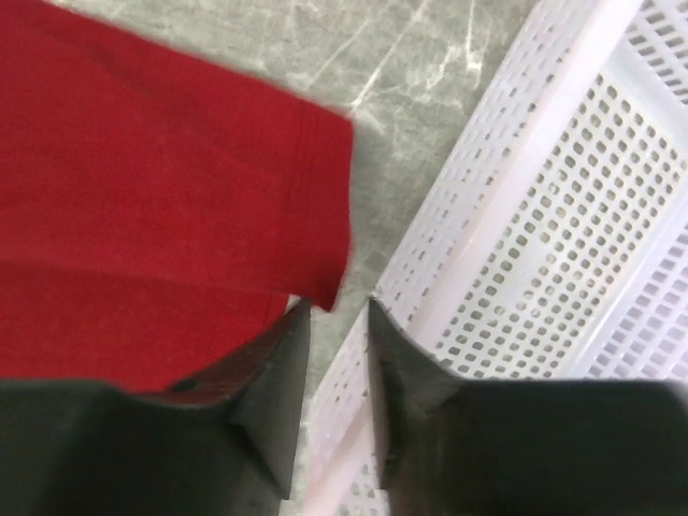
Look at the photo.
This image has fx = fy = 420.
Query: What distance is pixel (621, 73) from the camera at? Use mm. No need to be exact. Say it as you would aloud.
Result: two hundred sixty millimetres
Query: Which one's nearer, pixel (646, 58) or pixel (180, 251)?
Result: pixel (180, 251)
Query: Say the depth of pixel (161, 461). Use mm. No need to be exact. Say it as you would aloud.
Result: forty-six millimetres
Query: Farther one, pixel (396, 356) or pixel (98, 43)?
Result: pixel (98, 43)
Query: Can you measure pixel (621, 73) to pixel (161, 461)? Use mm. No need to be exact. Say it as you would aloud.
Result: three hundred sixteen millimetres
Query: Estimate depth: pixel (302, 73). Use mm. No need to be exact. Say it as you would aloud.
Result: two hundred two millimetres
